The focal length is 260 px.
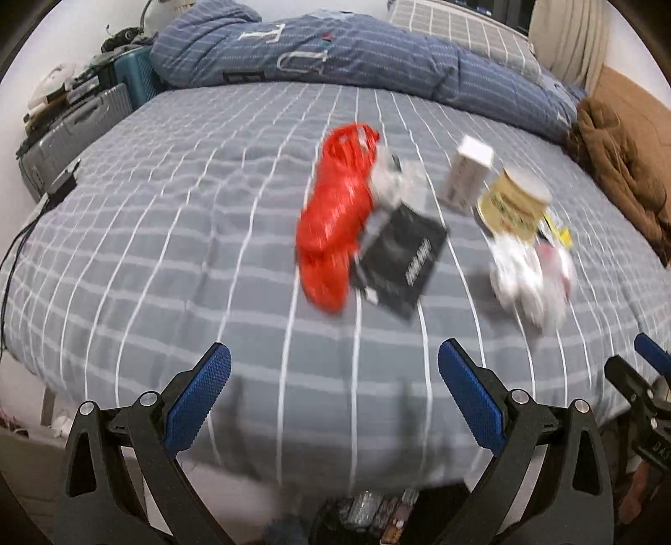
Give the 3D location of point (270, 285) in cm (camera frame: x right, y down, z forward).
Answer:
(-4.6, 0.7, 18.7)

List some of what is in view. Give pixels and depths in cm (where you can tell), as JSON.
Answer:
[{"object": "yellow paper cup", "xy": [514, 206], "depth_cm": 20.7}, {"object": "red mesh bag", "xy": [336, 214]}, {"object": "white box", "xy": [468, 176], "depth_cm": 22.8}, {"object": "grey checked bed", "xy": [168, 235], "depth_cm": 21.0}, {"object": "black packet", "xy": [399, 260], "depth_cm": 21.2}]

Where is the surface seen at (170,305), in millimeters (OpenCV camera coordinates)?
(-127, 23, 172)

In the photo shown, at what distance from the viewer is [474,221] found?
0.838 ft

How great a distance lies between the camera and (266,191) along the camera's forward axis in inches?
10.01

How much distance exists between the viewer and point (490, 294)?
0.195 m

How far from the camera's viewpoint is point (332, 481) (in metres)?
0.124

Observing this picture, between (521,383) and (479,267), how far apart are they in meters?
0.114

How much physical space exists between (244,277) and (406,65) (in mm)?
733

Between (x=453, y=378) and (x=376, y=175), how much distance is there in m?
0.205

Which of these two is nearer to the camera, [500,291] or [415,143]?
[500,291]

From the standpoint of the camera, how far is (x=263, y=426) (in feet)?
0.447

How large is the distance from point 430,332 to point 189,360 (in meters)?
0.171

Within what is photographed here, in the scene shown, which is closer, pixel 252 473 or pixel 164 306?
pixel 252 473

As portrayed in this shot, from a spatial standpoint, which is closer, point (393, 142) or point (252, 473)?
point (252, 473)

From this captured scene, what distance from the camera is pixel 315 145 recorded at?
327 mm

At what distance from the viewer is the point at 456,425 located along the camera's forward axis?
136mm

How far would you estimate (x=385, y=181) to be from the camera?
0.243 metres
